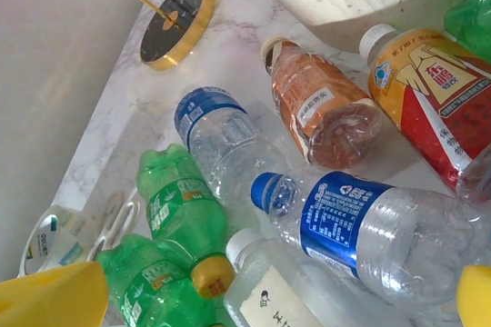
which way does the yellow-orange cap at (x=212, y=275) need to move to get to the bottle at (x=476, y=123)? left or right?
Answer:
right
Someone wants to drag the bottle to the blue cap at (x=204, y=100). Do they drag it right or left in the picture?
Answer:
left
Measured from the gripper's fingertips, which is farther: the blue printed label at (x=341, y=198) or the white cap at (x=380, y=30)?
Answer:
white cap
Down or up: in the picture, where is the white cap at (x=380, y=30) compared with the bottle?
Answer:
up
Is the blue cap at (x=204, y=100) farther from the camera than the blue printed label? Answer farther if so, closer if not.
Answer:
farther
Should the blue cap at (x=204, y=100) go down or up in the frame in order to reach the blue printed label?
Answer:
down
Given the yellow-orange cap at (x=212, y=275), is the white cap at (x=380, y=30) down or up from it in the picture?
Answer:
up
